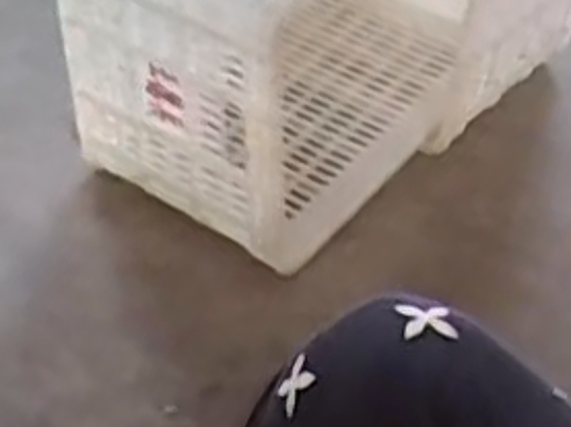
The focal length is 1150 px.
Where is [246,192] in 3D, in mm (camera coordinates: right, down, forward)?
(-40, -21, 1179)

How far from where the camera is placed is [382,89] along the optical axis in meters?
1.39

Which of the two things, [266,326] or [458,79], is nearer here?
[266,326]

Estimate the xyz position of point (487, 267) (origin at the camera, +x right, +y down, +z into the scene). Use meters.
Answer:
(0.208, 0.055, 1.195)

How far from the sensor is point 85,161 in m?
1.32

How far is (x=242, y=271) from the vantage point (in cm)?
125.0

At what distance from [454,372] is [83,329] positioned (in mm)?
697

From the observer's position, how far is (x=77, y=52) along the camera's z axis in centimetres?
120.4

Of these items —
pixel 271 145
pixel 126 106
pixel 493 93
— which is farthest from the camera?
pixel 493 93

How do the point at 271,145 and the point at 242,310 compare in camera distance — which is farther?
the point at 242,310

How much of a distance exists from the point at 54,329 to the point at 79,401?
0.309ft

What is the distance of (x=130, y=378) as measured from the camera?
1.16 metres

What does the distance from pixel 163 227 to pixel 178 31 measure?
272 millimetres

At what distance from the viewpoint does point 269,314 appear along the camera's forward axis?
3.983ft

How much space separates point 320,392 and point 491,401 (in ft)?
0.26

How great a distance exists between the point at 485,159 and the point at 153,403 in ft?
1.57

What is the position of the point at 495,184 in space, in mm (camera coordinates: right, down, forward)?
(223, -31, 1228)

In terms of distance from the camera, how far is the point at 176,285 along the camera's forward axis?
1.22 metres

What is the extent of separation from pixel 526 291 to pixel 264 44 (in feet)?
1.29

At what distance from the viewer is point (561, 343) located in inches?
46.86

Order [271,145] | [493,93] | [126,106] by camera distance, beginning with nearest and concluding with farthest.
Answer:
[271,145] < [126,106] < [493,93]

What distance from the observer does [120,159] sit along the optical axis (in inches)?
50.40
